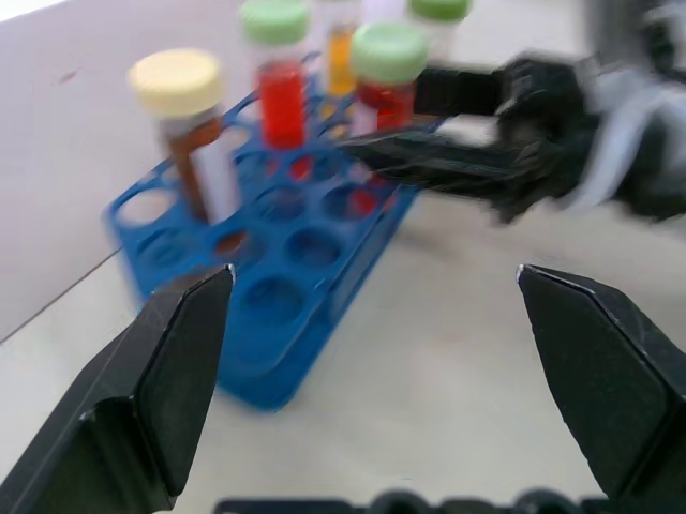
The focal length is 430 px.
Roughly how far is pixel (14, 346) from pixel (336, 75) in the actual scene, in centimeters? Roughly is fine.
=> 26 centimeters
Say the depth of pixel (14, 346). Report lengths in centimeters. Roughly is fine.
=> 24 centimeters
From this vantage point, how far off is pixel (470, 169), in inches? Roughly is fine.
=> 7 inches
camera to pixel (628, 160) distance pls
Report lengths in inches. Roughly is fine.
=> 7 inches
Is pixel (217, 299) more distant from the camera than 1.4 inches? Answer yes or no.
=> Yes
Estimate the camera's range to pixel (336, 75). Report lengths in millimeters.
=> 300 millimeters
